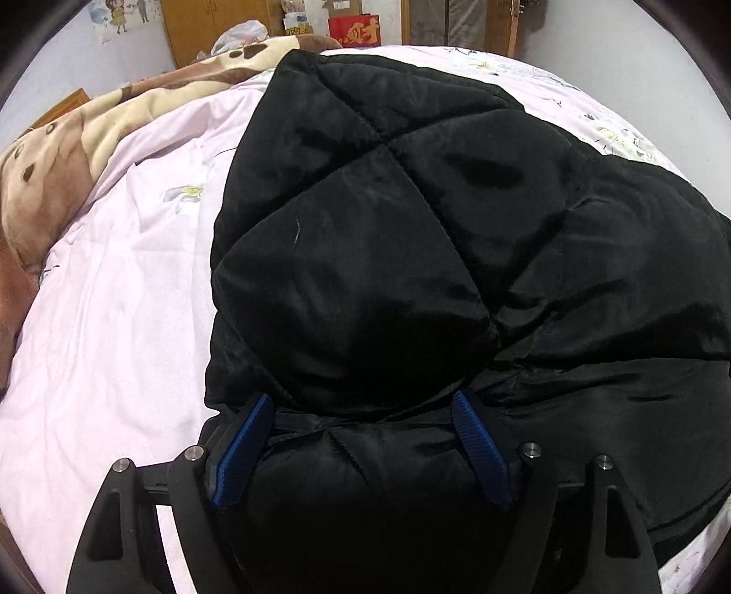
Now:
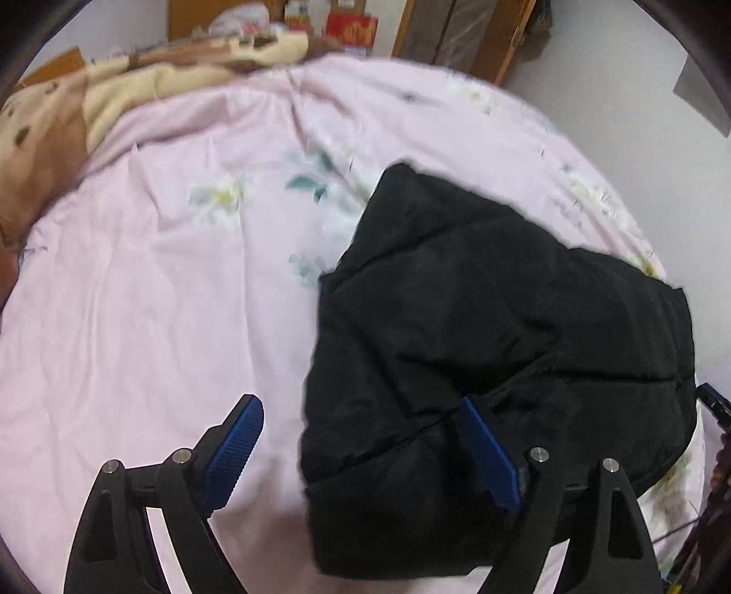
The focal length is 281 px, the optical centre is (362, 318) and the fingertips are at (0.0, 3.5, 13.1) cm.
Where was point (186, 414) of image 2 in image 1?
[134, 398]
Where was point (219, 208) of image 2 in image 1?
[187, 200]
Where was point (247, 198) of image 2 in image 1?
[207, 184]
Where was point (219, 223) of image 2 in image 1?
[183, 213]
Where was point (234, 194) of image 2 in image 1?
[204, 185]
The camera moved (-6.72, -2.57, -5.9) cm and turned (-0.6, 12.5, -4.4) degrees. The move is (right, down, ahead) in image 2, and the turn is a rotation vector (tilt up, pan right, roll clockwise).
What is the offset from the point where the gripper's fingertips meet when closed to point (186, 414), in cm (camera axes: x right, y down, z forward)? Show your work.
Match in image 1: (134, 398)
Lens distortion: too large to triangulate
Depth ≈ 16.3 cm
Right of the camera ≈ -12.6 cm
Down from the camera ≈ 6.8 cm
Offset = (right, down, depth) - fingertips = (-12.6, 6.8, 16.3) - (0.0, 3.5, 13.1) = (-12.6, 3.3, 3.2) cm
Would the fingertips close on that exact spot? no
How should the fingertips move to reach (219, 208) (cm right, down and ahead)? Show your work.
Match in image 1: (187, 200)
Lens distortion: too large to triangulate
Depth ≈ 23.7 cm
Right of the camera ≈ -14.2 cm
Down from the camera ≈ -10.9 cm
Offset = (right, down, depth) - fingertips = (-14.2, -10.9, 23.7) - (0.0, 3.5, 13.1) = (-14.2, -14.4, 10.6) cm
Would the fingertips close on that exact spot? no
